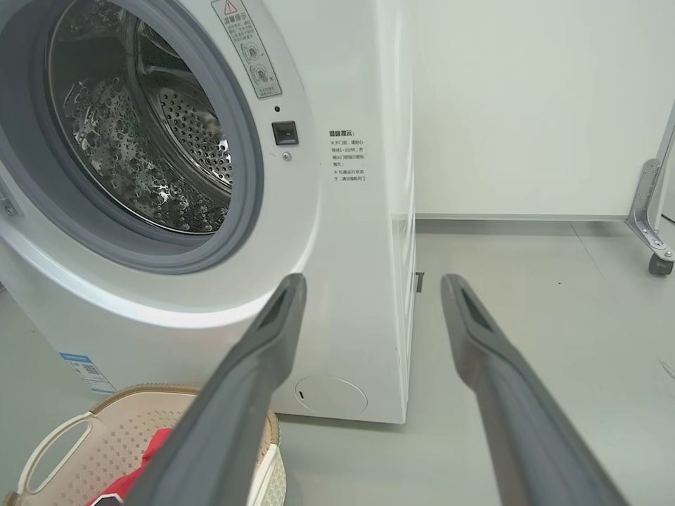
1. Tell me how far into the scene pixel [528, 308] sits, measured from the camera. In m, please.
0.627 meters
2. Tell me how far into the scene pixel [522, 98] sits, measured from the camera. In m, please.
0.683 meters
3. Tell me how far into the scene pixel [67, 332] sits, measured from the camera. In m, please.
0.472 meters
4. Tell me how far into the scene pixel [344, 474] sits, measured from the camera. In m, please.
0.420 meters
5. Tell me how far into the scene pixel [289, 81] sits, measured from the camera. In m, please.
0.258 meters
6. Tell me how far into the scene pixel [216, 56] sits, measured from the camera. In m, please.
0.264 meters
